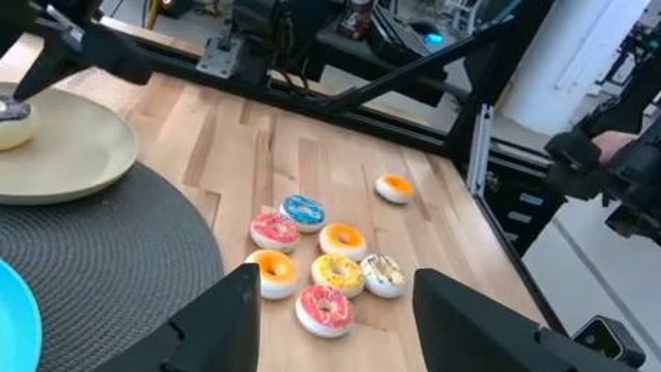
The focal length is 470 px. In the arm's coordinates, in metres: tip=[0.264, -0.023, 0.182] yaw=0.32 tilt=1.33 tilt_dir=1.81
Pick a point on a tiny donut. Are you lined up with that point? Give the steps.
Tiny donut: at (324, 309)
Going straight down, the gripper lands: below the image
Error right in the image ~ 0.067 m
Error up in the image ~ 0.177 m
Image right, in the arm's axes = (cos(yaw), sin(yaw)) = (cos(0.32), sin(0.32)) = (0.949, 0.315)
Image up, in the arm's axes = (-sin(yaw), cos(yaw)) = (-0.315, 0.949)
Move = error right * image right + error up * image up = 0.067 * (0.949, 0.315) + 0.177 * (-0.315, 0.949) = (0.008, 0.189) m
Goal = tip + move = (0.264, -0.023) + (0.008, 0.189) = (0.272, 0.166) m
Distance to move = sqrt(0.008**2 + 0.189**2) = 0.189 m
Lined up (within 0.02 m)? 0.189 >= 0.02, so no
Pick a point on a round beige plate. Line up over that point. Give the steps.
Round beige plate: at (78, 155)
Going straight down, the gripper lands: below the image
Error right in the image ~ -0.174 m
Error up in the image ~ 0.314 m
Image right, in the arm's axes = (cos(yaw), sin(yaw)) = (cos(0.32), sin(0.32)) = (0.949, 0.315)
Image up, in the arm's axes = (-sin(yaw), cos(yaw)) = (-0.315, 0.949)
Move = error right * image right + error up * image up = -0.174 * (0.949, 0.315) + 0.314 * (-0.315, 0.949) = (-0.264, 0.243) m
Goal = tip + move = (0.264, -0.023) + (-0.264, 0.243) = (0.000, 0.220) m
Distance to move = sqrt((-0.264)**2 + 0.243**2) = 0.359 m
Lined up to begin with (within 0.02 m)? 0.359 >= 0.02, so no
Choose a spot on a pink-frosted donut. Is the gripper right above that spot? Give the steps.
Pink-frosted donut: at (273, 229)
Going straight down, the gripper lands: below the image
Error right in the image ~ 0.022 m
Error up in the image ~ 0.266 m
Image right, in the arm's axes = (cos(yaw), sin(yaw)) = (cos(0.32), sin(0.32)) = (0.949, 0.315)
Image up, in the arm's axes = (-sin(yaw), cos(yaw)) = (-0.315, 0.949)
Move = error right * image right + error up * image up = 0.022 * (0.949, 0.315) + 0.266 * (-0.315, 0.949) = (-0.063, 0.259) m
Goal = tip + move = (0.264, -0.023) + (-0.063, 0.259) = (0.201, 0.236) m
Distance to move = sqrt((-0.063)**2 + 0.259**2) = 0.267 m
Lined up (within 0.02 m)? 0.267 >= 0.02, so no
